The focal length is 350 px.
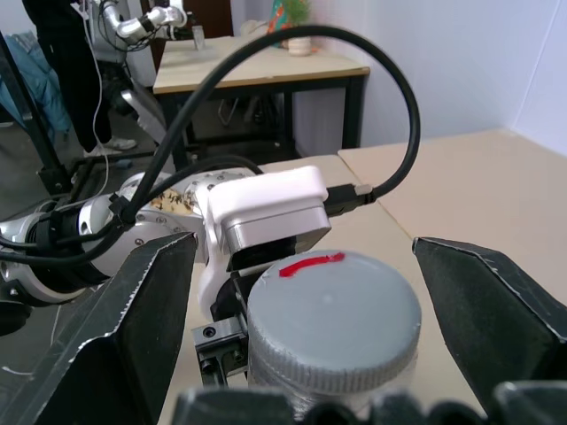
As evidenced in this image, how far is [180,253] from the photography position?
89mm

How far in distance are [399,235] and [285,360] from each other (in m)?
0.40

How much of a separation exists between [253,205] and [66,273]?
0.20 m

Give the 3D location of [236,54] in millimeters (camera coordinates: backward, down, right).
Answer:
(-134, -61, -17)

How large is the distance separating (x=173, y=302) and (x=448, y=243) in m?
0.07

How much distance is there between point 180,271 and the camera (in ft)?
0.29

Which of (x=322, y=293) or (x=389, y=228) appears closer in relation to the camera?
(x=322, y=293)

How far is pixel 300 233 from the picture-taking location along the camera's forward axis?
0.13 metres

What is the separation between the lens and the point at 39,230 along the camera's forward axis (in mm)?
237

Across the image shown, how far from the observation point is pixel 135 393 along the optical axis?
0.06m

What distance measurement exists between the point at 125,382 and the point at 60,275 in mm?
234

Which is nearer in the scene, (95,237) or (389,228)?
(95,237)

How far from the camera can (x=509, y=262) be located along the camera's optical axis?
0.240 ft

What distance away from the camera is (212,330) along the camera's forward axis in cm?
14.5

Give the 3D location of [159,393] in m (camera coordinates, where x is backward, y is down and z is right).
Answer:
(-0.070, 0.037, -0.025)

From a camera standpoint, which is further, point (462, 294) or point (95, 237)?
point (95, 237)

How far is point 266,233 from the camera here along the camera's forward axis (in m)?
0.12

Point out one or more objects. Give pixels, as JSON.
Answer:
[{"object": "dark metal-framed bench", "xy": [266, 74]}]
